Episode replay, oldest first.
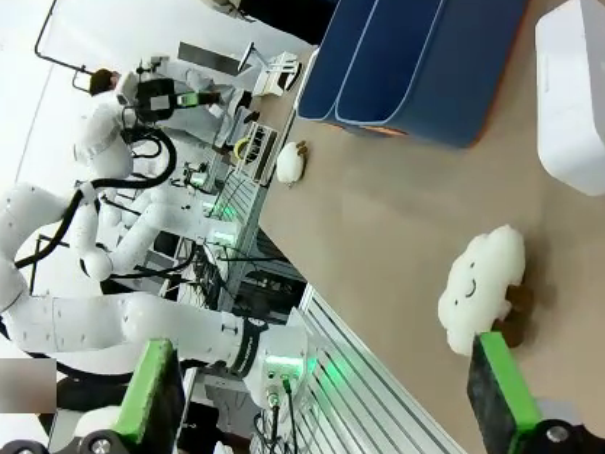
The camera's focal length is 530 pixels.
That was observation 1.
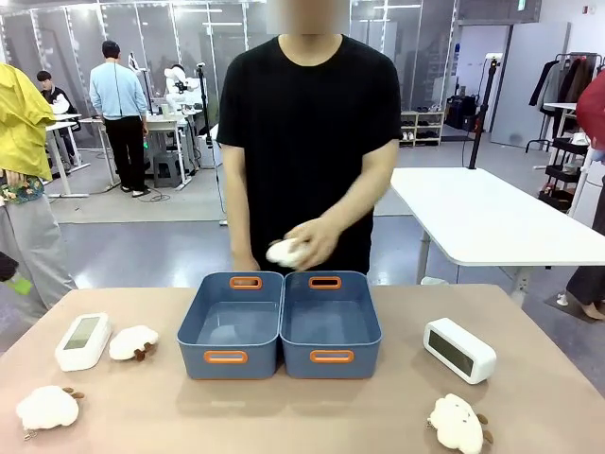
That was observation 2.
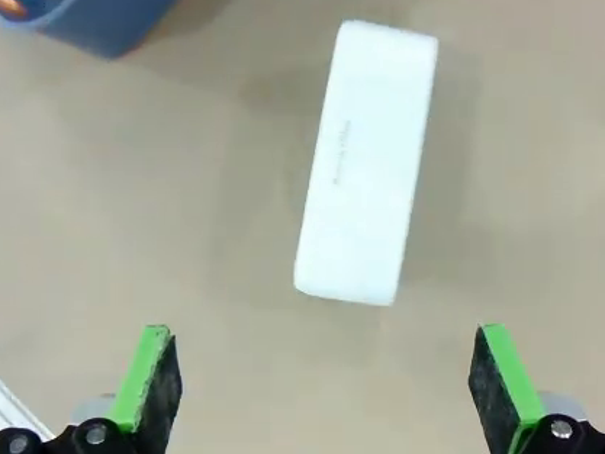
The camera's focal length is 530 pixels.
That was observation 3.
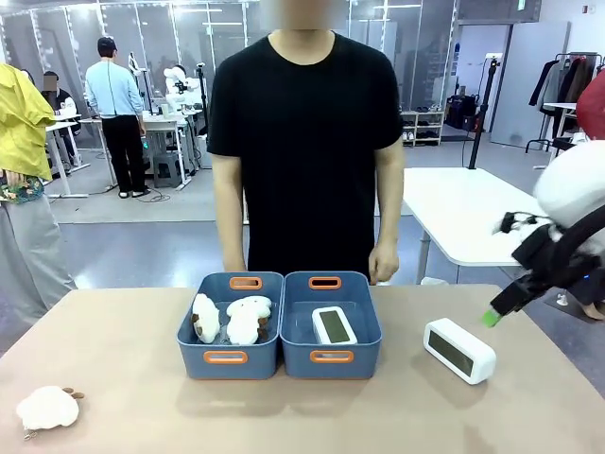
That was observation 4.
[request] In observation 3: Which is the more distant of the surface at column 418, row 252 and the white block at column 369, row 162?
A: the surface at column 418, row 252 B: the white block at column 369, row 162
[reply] A
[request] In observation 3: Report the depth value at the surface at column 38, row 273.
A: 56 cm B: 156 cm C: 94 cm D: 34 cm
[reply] D
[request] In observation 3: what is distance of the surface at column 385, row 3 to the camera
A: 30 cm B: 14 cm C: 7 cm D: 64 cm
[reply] A
